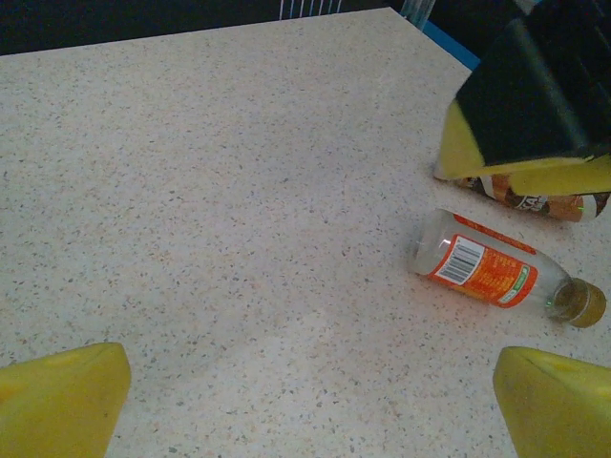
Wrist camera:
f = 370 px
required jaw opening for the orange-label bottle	6 centimetres
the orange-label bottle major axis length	16 centimetres
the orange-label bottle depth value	29 centimetres
